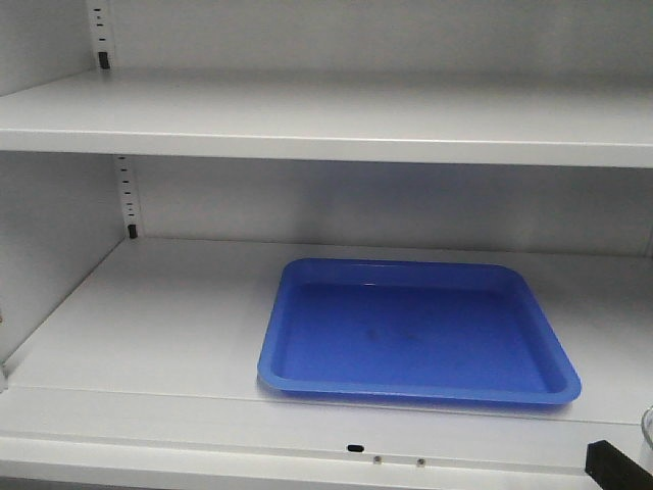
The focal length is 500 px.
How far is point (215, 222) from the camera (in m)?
0.869
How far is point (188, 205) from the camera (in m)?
0.857
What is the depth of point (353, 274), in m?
0.734
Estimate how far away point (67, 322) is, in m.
0.652
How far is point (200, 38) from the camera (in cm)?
74.6
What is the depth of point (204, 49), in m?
0.753
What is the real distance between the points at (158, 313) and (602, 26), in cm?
71.5
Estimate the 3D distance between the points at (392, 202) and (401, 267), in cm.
14.7
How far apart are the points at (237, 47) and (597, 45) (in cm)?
51.3
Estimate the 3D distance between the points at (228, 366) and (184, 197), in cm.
37.7
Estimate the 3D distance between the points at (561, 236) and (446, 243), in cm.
18.9
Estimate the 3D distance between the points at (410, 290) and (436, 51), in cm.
34.8
